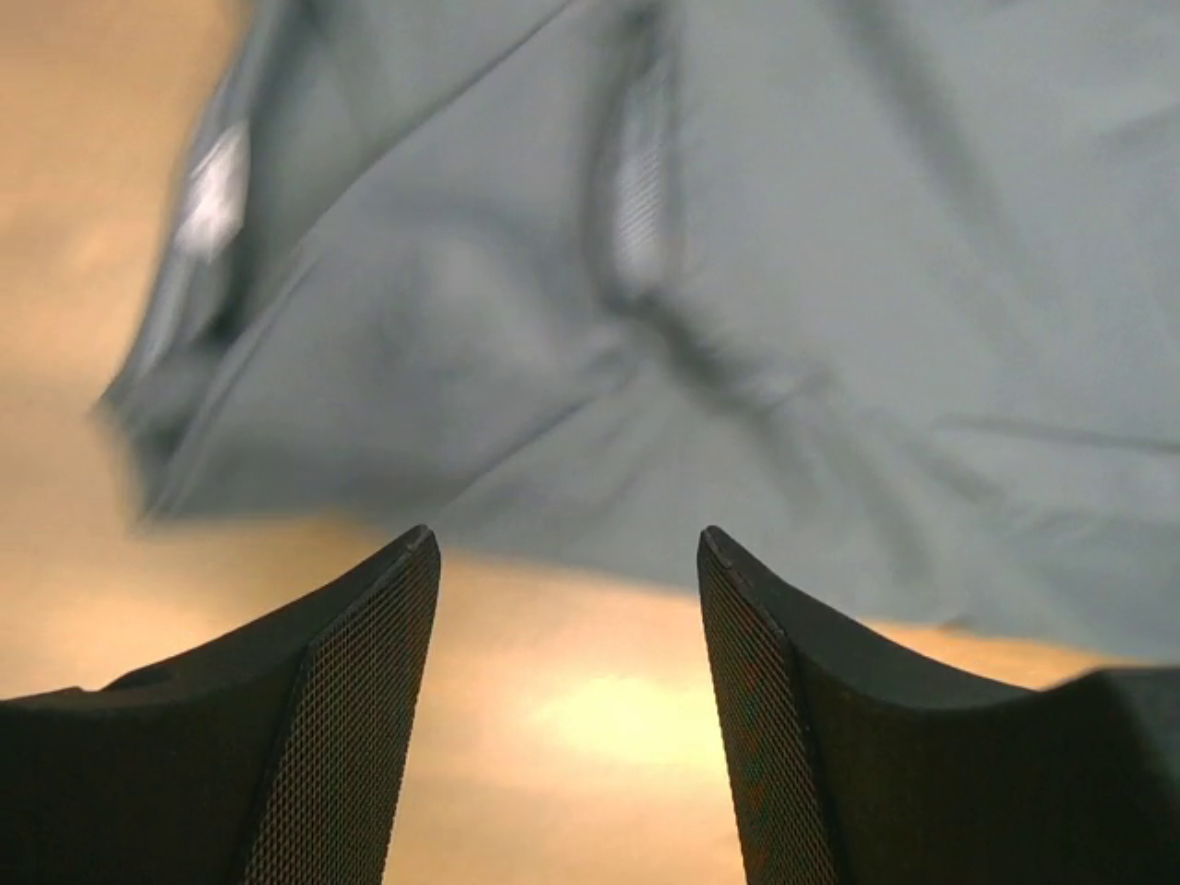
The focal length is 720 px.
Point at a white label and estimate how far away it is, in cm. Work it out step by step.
Pixel: (214, 203)
Opposite edges: (202, 257), (233, 126)
Size in pixels = sqrt((233 - 202)**2 + (257 - 126)**2) = 135 px
Actual size ~ 3.9 cm
Distance = focal length * actual size / size in pixels = 720 * 3.9 / 135 = 20.8 cm
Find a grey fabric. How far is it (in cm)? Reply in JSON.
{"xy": [587, 281], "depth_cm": 24.4}
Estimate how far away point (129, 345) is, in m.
0.20
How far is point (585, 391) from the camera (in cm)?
24.6
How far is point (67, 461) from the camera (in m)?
0.20
